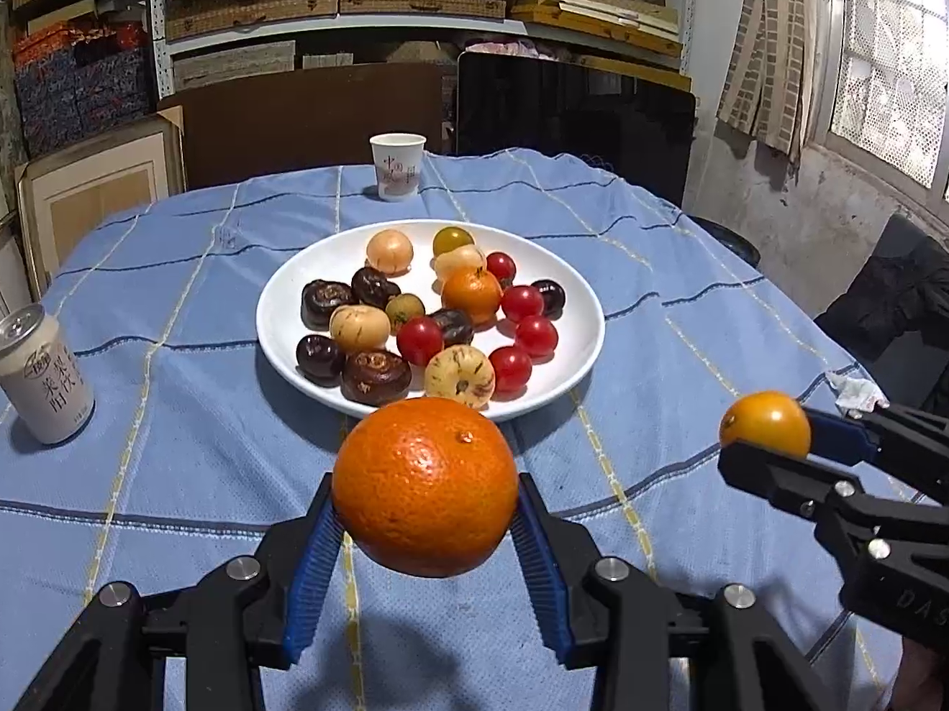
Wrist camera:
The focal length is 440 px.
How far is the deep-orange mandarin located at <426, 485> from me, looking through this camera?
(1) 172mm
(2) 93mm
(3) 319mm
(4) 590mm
2
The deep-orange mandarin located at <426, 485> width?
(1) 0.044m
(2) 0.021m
1
